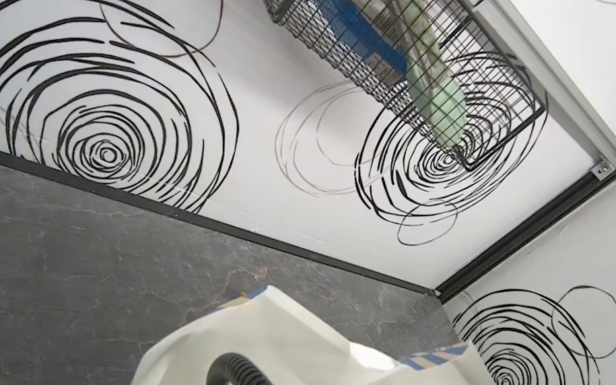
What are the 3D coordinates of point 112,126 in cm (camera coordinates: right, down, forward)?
(-22.9, -7.0, 53.0)

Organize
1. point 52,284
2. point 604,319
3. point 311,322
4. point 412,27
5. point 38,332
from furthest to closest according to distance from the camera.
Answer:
point 604,319 > point 52,284 > point 38,332 > point 412,27 > point 311,322

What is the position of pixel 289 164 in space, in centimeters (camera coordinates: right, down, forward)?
(-2.7, -3.5, 65.2)

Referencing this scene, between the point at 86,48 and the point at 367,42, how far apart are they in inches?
11.45

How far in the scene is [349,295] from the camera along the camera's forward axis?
2.419 ft

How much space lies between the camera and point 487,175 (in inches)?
31.25

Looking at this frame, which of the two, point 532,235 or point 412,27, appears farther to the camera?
point 532,235

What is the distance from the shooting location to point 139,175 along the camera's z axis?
0.580 meters

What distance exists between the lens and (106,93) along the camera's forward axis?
50.5cm

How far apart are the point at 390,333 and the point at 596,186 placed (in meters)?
0.476

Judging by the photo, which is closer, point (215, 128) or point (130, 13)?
point (130, 13)

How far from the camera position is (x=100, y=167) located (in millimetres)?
554

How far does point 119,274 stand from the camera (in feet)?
1.528

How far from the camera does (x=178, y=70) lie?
0.515m

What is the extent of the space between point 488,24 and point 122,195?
0.483 meters

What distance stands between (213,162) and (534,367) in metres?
0.704

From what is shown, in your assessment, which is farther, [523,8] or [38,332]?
[523,8]

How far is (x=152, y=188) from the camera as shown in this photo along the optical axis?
0.598 meters

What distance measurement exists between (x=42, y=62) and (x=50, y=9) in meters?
0.054

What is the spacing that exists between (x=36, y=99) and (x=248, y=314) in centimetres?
40.7

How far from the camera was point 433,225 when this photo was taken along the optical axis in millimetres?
848

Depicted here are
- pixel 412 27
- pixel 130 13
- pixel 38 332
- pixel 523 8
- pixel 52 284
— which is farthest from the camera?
pixel 523 8

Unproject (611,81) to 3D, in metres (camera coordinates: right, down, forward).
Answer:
(0.463, -0.155, 0.706)
